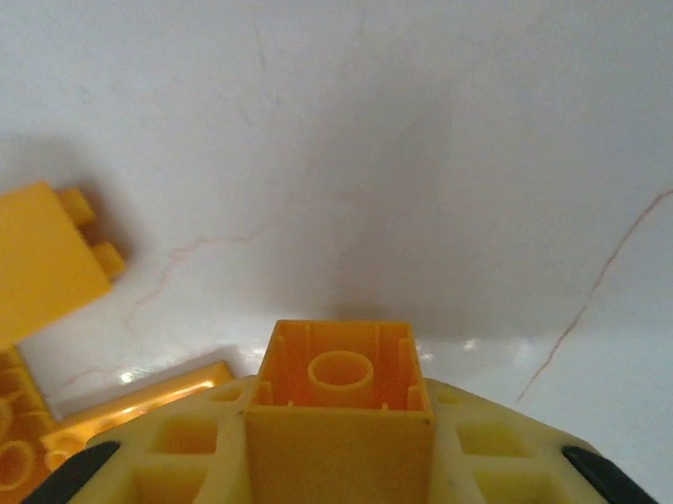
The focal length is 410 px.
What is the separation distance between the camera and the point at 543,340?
107mm

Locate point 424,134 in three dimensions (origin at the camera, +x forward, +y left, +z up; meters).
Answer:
(0.095, -0.021, 0.027)

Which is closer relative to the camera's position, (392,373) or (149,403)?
(392,373)

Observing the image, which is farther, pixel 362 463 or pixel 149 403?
pixel 149 403

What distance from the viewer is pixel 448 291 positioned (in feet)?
0.347

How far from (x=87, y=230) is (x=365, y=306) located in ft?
0.260

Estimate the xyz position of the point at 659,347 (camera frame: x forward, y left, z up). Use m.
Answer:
(0.103, -0.082, -0.024)

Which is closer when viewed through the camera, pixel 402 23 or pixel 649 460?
pixel 402 23

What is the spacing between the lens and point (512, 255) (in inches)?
3.98

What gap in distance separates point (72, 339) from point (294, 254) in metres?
0.076

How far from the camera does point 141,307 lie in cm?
11.8

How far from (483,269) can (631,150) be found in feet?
0.136

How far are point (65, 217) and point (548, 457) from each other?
111 mm

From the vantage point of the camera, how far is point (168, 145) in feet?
0.340

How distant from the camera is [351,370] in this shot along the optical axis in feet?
0.293

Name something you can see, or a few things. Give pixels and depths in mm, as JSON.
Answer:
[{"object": "yellow lego", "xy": [340, 370], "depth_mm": 90}]

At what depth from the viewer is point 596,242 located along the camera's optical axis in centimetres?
9.8

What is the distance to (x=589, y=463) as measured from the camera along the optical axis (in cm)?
5.8
